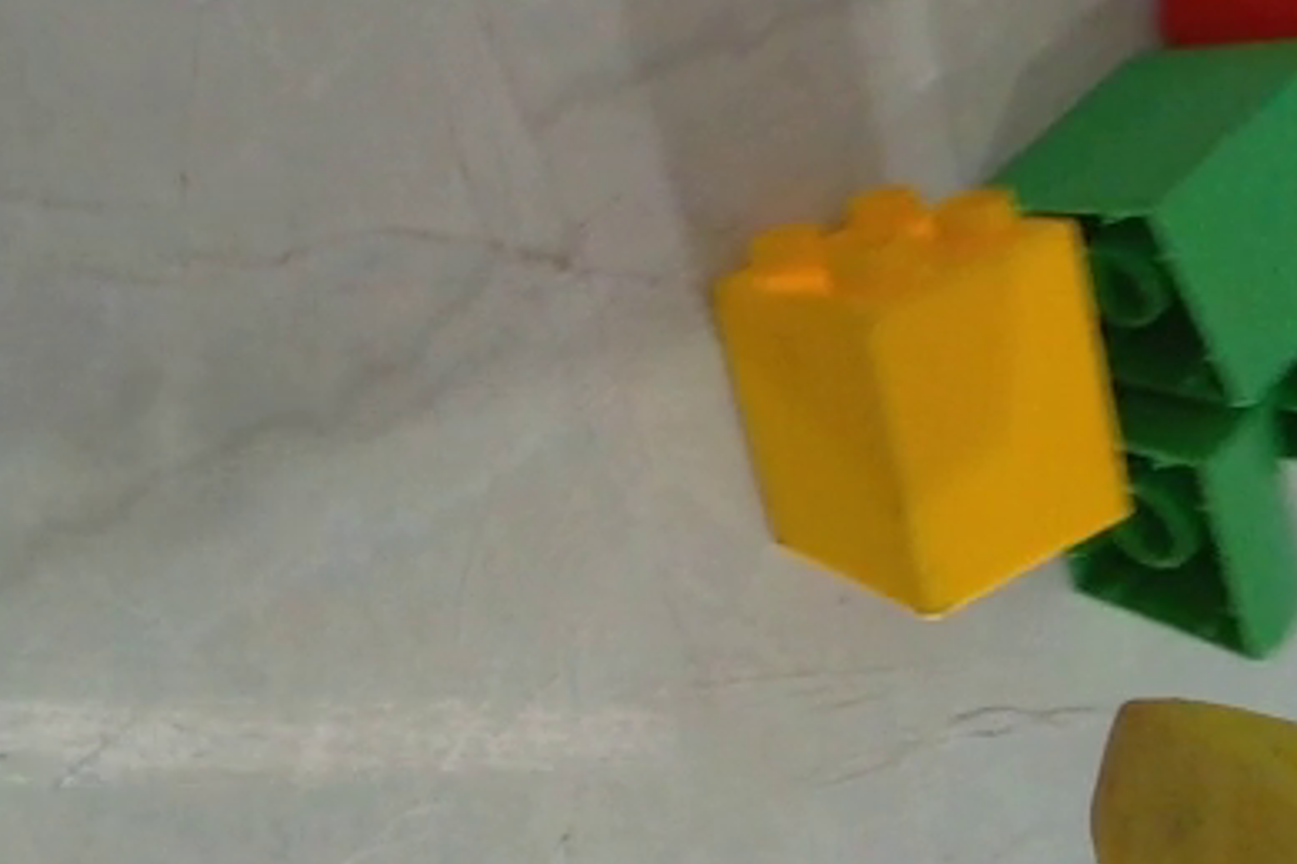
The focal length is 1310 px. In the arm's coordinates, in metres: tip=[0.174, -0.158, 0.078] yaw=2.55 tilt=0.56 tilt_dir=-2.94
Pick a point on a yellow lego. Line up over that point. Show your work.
Yellow lego: pixel (921, 395)
Going straight down, the gripper lands at: (252, 554)
Error right in the picture ≈ 0.068 m
Error up in the picture ≈ 0.018 m
Picture right, in the arm's axes = (cos(yaw), sin(yaw)) = (cos(2.55), sin(2.55)) = (-0.830, 0.558)
Picture up, in the arm's axes = (-sin(yaw), cos(yaw)) = (-0.558, -0.830)
Move = error right × picture right + error up × picture up = 0.068 × (-0.830, 0.558) + 0.018 × (-0.558, -0.830) = (-0.066, 0.023) m
Goal = tip + move = (0.174, -0.158) + (-0.066, 0.023) = (0.108, -0.135) m
Length of the move = √((-0.066)² + 0.023²) = 0.070 m
Lined up before moving (within 0.02 m)? 0.070 ≥ 0.02, so no
